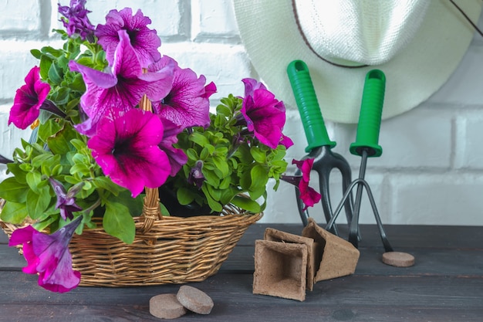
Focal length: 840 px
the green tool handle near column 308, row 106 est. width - 3.0 centimetres
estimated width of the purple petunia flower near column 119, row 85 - 8.9 centimetres
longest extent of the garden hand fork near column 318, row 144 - 26.0 centimetres
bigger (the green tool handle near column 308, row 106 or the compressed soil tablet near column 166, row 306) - The green tool handle
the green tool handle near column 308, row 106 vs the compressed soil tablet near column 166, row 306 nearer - The compressed soil tablet
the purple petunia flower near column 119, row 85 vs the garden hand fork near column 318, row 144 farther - The garden hand fork
